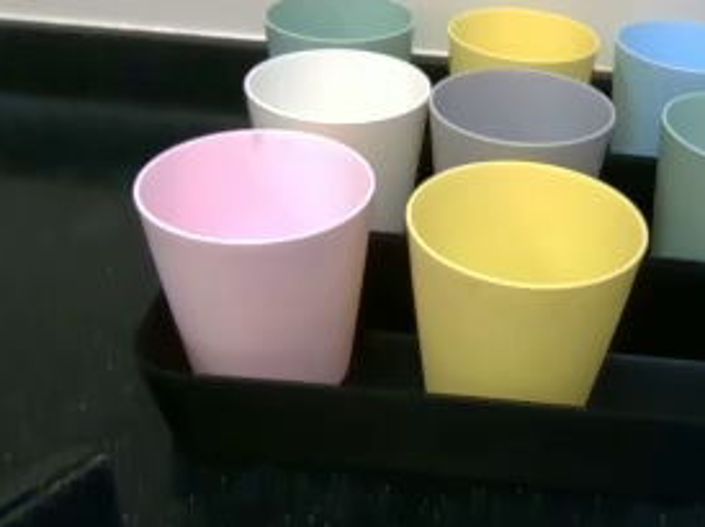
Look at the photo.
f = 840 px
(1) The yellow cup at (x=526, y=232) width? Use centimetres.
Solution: 6.3 centimetres, roughly.
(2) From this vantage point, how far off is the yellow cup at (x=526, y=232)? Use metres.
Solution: 0.294 metres from the camera.
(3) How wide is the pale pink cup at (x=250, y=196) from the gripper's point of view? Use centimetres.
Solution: Around 6.5 centimetres across.
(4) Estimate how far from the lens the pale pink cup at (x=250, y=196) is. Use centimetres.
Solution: Close to 29.7 centimetres.
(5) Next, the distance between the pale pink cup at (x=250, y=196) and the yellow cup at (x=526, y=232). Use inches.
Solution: Roughly 3.9 inches in a straight line.
